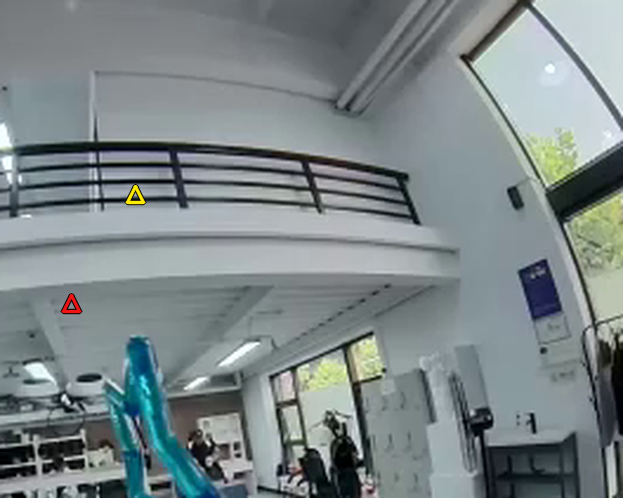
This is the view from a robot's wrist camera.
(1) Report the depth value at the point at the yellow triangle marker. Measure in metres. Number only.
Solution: 2.81
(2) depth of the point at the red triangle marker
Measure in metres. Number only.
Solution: 2.68
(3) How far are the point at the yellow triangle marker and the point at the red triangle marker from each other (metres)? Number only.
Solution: 1.14
